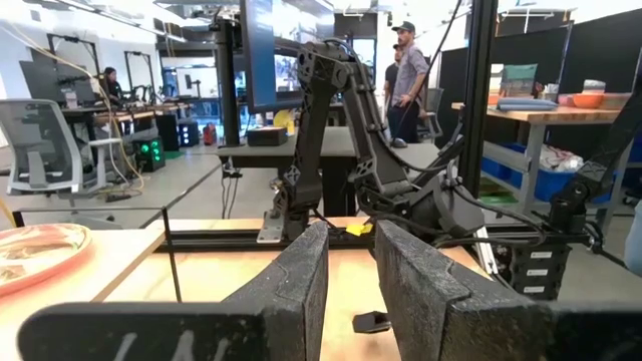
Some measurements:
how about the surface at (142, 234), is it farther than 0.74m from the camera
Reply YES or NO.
NO.
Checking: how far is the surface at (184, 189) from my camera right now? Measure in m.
Somewhere near 3.49m.
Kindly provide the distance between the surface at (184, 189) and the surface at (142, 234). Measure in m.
About 3.31m, straight-line.
